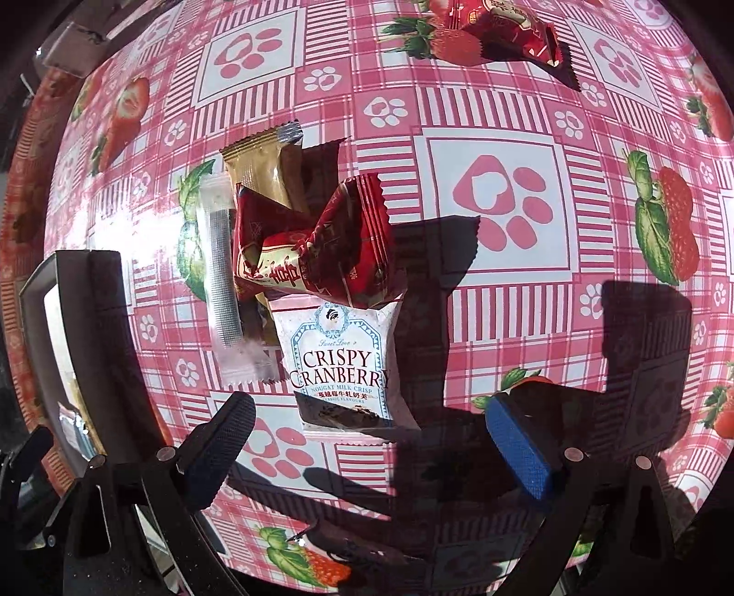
**How much further from the camera does the spot at pixel <152, 318> appear to be than the spot at pixel <255, 110>?**
About 0.035 m

**How much further from the camera does the spot at pixel <389, 520> appear to be than the spot at pixel <582, 280>?**
About 0.046 m

**Does the gap between the lens and the spot at pixel <461, 287> exceed 0.3 m? Return a boolean.**
False

